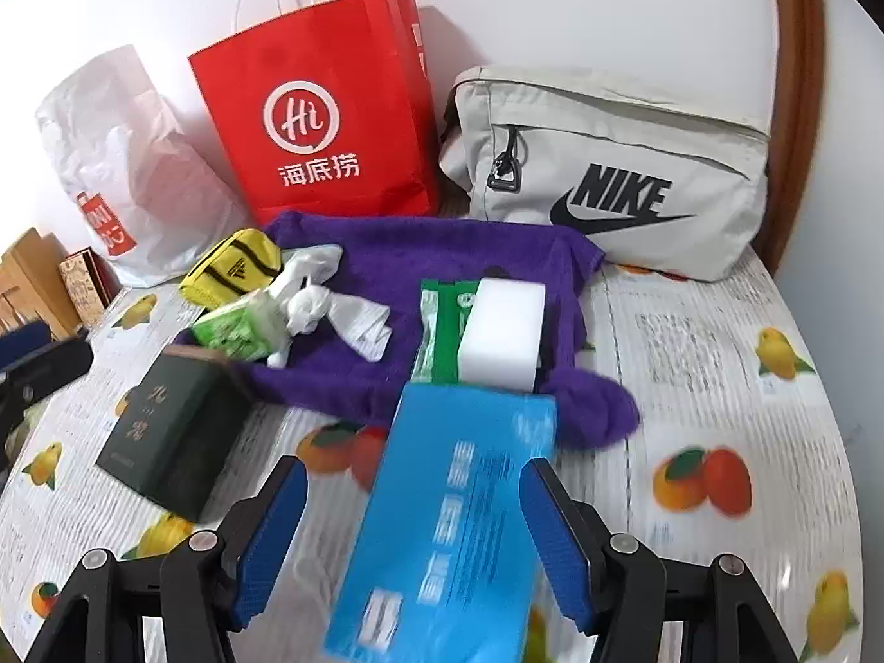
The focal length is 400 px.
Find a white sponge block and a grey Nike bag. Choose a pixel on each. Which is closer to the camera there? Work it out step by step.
White sponge block: pixel (500, 343), depth ≈ 24.7 cm
Grey Nike bag: pixel (661, 177), depth ≈ 27.7 cm
Compare the depths: 24.7 < 27.7
Closer: white sponge block
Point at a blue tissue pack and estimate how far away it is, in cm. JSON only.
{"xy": [439, 578], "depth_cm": 15.3}
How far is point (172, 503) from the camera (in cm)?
22.0
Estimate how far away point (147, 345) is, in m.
0.393
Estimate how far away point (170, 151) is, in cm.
36.3
